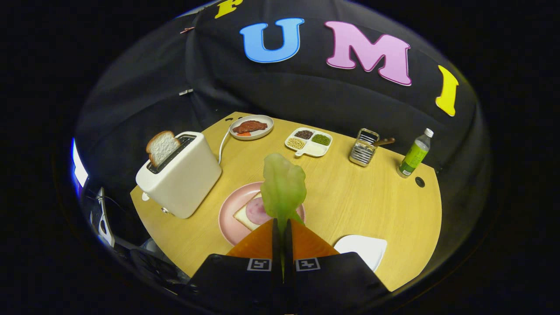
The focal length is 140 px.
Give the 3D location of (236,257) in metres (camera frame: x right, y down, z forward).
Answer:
(-0.029, 0.066, 0.066)

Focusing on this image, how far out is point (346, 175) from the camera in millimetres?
418

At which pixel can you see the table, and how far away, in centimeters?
(350, 197), 35.5 centimeters

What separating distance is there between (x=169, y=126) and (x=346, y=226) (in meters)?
1.143

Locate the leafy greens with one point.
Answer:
[284,188]

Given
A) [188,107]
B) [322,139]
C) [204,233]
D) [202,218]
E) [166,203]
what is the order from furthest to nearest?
[188,107]
[322,139]
[202,218]
[204,233]
[166,203]

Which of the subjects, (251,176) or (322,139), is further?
(322,139)

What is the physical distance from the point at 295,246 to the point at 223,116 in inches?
41.69

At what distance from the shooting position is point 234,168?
45.4 cm

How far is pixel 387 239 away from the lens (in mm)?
236

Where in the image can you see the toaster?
(182, 175)

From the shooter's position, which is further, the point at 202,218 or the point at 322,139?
the point at 322,139

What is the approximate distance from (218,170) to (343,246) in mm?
410

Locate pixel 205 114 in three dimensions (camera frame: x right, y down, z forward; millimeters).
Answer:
(-599, -427, 917)

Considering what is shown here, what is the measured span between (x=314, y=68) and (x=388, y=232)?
0.724m

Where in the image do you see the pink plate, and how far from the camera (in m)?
(230,208), 0.322 m

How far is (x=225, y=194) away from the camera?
37.0cm

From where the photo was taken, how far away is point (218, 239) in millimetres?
264

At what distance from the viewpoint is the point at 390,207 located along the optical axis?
31.1cm

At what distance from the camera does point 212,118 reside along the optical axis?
3.130ft

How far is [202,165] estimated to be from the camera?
12.98 inches
